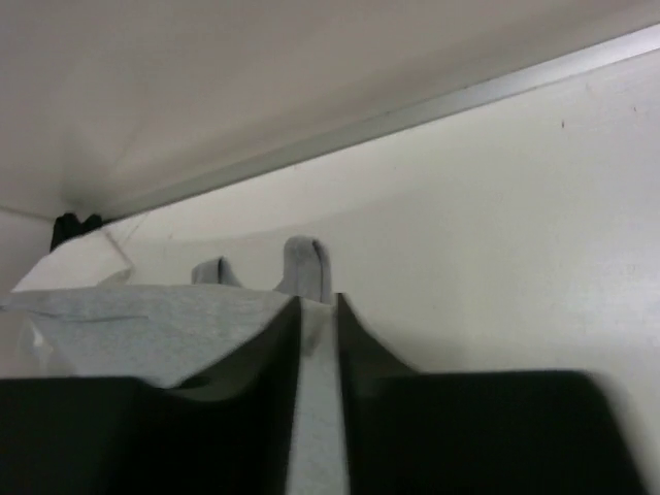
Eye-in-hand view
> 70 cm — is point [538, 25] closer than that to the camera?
Yes.
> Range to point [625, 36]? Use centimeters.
28.8
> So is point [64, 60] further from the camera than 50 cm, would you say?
No.
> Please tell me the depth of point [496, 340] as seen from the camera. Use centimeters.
29.7
